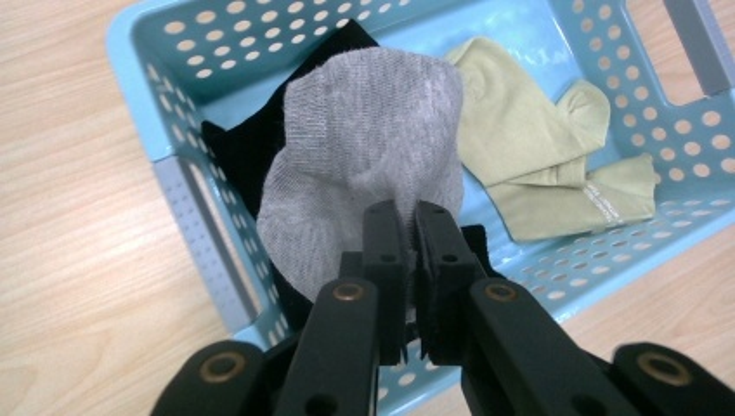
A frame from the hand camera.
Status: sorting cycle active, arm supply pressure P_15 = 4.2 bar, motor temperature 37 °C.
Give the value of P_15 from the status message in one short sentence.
P_15 is 4.2 bar.
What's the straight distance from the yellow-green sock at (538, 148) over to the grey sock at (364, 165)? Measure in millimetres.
191 millimetres
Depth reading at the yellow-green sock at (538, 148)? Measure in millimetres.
262 millimetres
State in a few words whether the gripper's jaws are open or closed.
Closed or nearly closed
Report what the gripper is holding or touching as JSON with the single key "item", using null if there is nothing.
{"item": "grey knitted fabric, likely a sock"}
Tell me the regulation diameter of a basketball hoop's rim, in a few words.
About 45 cm (18 inches)
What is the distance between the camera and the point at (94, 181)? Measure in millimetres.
228 millimetres
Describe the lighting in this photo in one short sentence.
The scene is brightly and fairly evenly lit.
